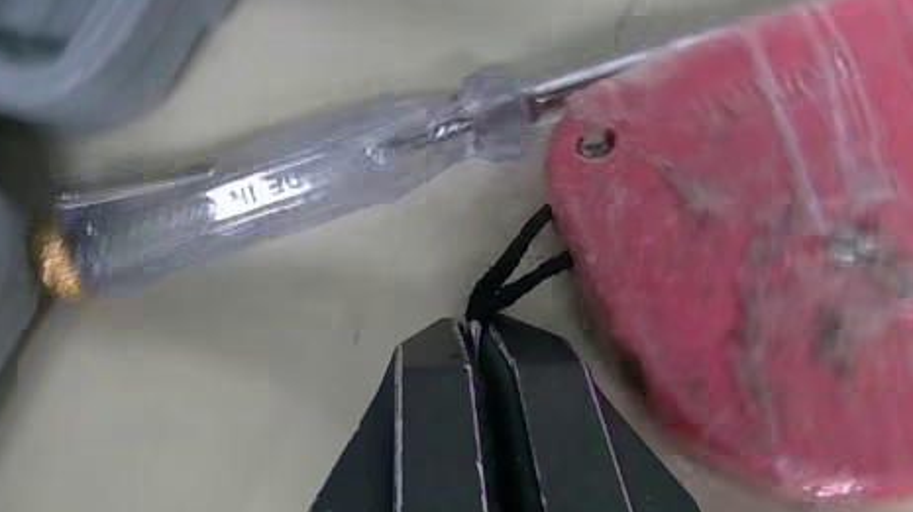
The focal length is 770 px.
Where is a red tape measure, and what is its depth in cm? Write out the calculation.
Pixel: (807, 279)
Endpoints: (756, 20), (912, 496)
Apparent size = sqrt((912 - 756)**2 + (496 - 20)**2) = 501 px
True size ~ 5.7 cm
Depth = focal length * true size / apparent size = 770 * 5.7 / 501 = 8.8 cm
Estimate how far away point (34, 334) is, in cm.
10.9
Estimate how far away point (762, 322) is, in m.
0.082
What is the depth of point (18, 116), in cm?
10.5
